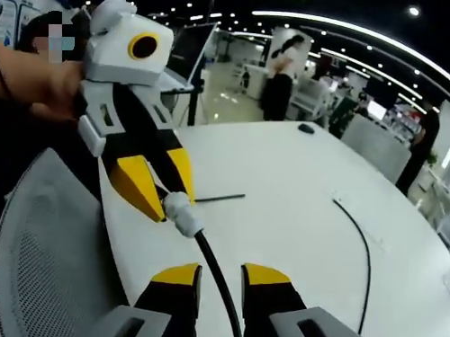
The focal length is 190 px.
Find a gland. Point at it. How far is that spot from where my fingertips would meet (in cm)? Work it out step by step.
Where the fingertips would meet: pixel (219, 259), depth ≈ 12.5 cm
Gland: pixel (180, 212), depth ≈ 11.6 cm
Ahead = object depth - fingertip depth = 11.6 - 12.5 = -0.9 cm
Right of the fingertips ≈ -2.5 cm
Down from the fingertips ≈ -3.7 cm
Straight-line distance = √(ahead² + right² + down²) = √((-0.9)² + (-2.5)² + (-3.7)²) = 4.6 cm
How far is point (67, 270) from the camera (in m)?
0.177
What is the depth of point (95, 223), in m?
0.301
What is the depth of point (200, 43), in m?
0.523
